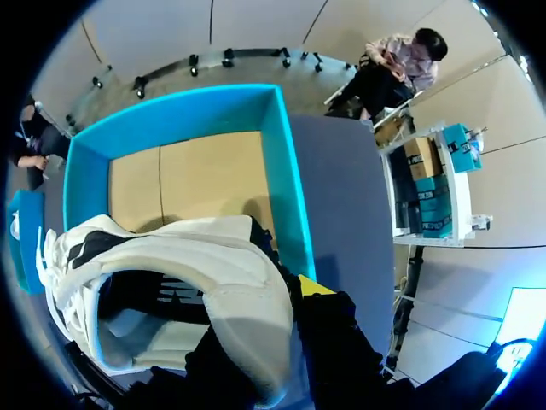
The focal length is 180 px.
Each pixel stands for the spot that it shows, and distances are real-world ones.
distance between point (368, 243) and point (263, 88) = 393mm
range to point (164, 143) = 281mm
point (368, 243) vs point (148, 152) closest = point (148, 152)
